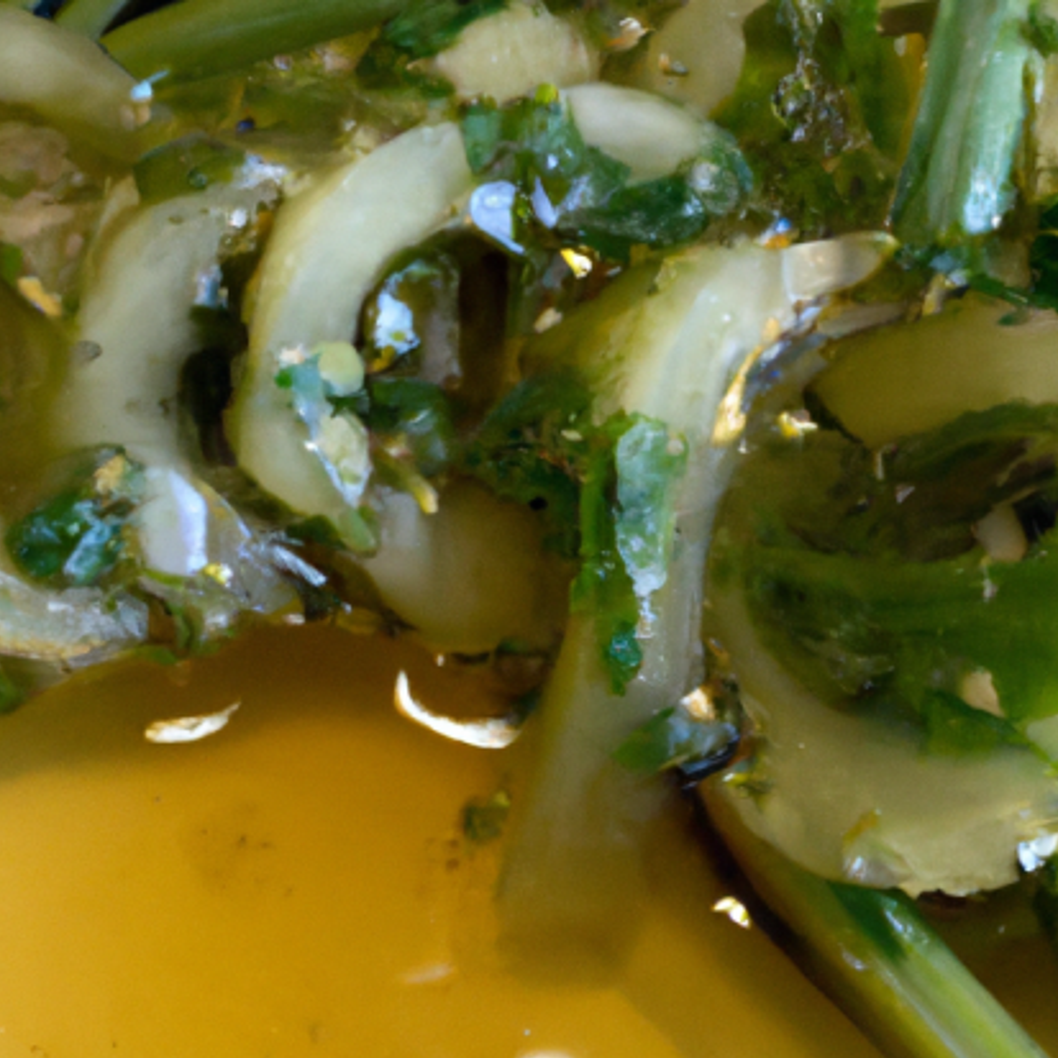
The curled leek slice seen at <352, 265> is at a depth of 11 centimetres.
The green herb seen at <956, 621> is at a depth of 10 centimetres.
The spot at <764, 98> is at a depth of 11 centimetres.
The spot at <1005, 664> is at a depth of 10 centimetres.
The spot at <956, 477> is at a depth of 11 centimetres.
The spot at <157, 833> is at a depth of 12 centimetres.
